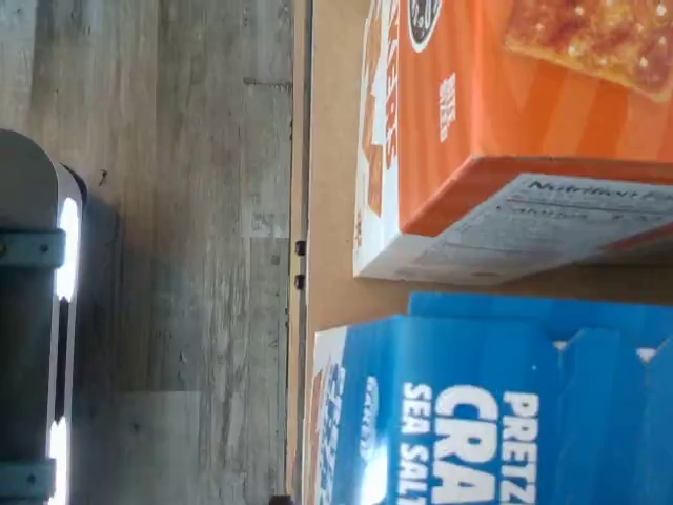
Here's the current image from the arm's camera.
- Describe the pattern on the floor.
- The floor has a weathered wood-grain pattern in greyish-brown planks.
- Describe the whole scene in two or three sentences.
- Two snack boxes, one orange and one blue, sit on a tan board at the right side of the view. To the left is a grey wood-look floor, with a dark, metallic-looking object at the far left edge. The image is tilted, so the text on the boxes runs sideways.
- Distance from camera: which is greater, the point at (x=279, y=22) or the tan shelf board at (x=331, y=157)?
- The point at (x=279, y=22).
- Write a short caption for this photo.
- Orange and blue snack boxes on a tan board above a wood-look floor.
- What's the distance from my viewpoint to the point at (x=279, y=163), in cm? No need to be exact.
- ~106 cm.
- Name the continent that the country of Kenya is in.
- Kenya is in Africa.
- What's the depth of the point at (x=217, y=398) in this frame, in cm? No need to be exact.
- ~100 cm.
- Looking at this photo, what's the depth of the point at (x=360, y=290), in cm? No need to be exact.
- ~32 cm.
